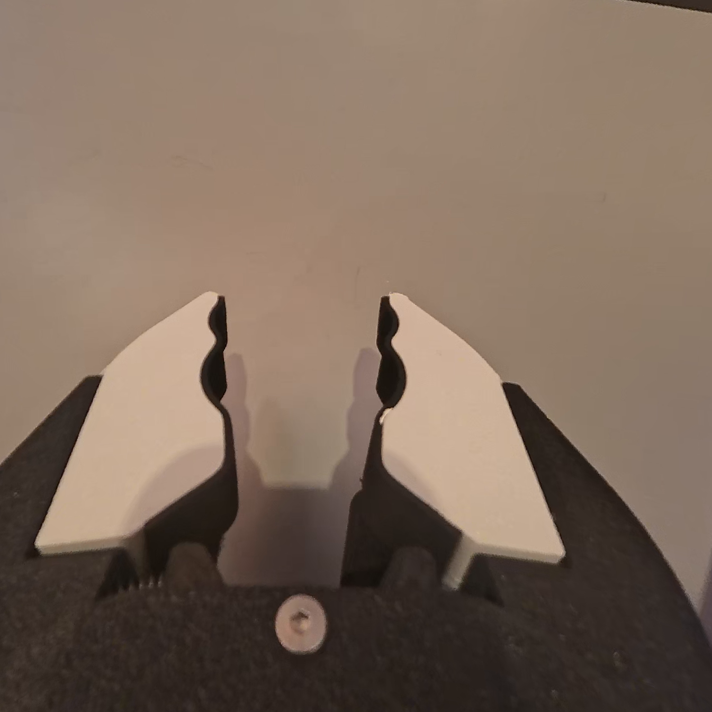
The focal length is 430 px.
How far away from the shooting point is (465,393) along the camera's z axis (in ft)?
0.305

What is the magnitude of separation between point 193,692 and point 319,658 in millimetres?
13

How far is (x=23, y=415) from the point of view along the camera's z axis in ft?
0.604

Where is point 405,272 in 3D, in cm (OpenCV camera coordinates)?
(2.2, -4.1, 20.5)

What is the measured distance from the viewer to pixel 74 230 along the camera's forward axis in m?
0.227

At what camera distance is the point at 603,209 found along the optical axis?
0.214 m

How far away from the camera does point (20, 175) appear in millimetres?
247

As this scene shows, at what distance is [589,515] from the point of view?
0.073 m

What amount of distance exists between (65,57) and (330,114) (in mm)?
235

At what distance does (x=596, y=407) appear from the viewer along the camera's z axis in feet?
0.584

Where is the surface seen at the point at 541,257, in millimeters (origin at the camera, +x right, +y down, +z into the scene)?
(83, -47, 205)

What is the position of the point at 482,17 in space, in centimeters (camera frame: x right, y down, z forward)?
(8.2, -22.4, 27.9)

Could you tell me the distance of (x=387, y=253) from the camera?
210 millimetres

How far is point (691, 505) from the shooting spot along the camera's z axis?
0.164 metres

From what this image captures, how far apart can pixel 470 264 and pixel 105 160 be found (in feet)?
0.761
